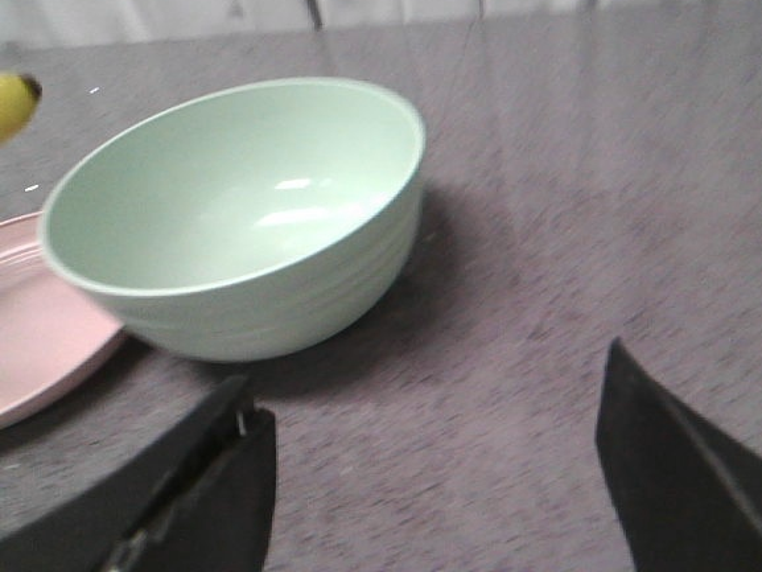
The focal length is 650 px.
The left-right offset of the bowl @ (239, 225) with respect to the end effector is 0.12 m left.
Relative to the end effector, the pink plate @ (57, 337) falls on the left.
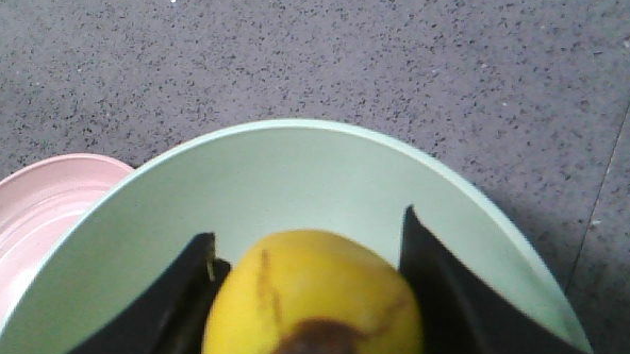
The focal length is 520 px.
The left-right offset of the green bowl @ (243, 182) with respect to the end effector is 0.03 m left.
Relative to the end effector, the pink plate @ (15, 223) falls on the left.
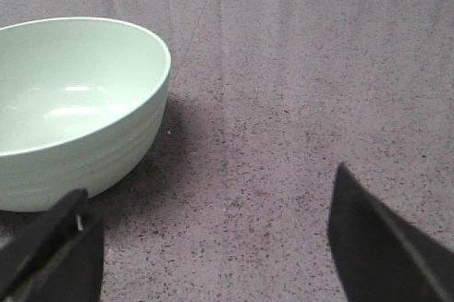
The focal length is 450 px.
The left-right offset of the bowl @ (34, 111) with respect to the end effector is 0.16 m left.
